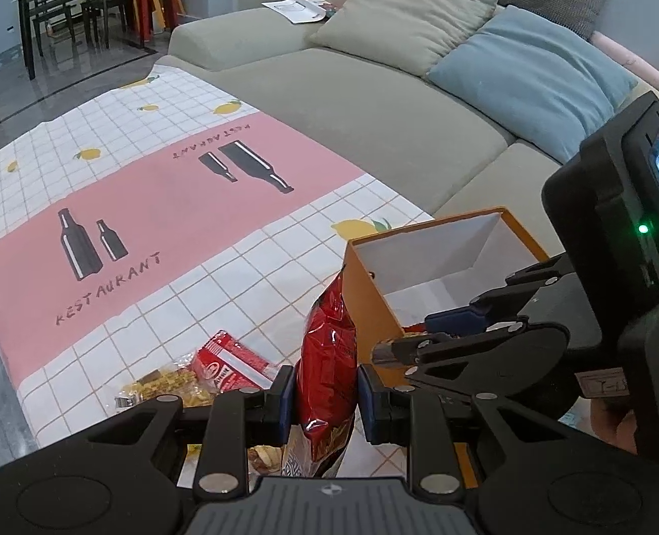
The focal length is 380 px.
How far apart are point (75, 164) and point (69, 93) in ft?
6.271

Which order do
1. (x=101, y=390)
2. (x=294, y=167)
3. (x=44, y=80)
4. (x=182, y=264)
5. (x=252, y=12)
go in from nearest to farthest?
(x=101, y=390), (x=182, y=264), (x=294, y=167), (x=252, y=12), (x=44, y=80)

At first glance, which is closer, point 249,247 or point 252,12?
point 249,247

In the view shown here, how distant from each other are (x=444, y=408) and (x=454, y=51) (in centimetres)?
100.7

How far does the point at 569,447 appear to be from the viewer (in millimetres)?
61

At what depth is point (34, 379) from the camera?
1.062ft

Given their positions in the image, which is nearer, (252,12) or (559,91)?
(559,91)

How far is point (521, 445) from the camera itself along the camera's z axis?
0.065 metres

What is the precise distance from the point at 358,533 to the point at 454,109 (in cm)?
90.8

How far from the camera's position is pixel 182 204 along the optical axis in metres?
0.523

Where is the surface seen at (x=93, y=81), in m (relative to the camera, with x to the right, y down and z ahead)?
(-1.528, -1.236, 1.885)

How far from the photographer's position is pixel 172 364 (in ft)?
1.197

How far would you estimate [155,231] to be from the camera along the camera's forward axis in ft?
1.586

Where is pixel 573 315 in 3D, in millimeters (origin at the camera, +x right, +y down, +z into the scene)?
(92, 17, 120)

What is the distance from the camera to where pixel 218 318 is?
1.339 feet

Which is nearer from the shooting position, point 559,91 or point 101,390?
point 101,390

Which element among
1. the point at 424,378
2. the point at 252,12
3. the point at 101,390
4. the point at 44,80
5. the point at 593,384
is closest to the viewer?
the point at 593,384

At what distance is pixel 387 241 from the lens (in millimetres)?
365

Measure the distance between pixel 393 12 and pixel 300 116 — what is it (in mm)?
534

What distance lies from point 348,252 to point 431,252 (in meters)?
0.121

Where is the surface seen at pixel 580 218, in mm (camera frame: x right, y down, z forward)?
(59, -12, 75)

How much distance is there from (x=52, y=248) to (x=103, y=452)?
1.750 ft

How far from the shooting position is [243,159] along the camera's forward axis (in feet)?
1.987
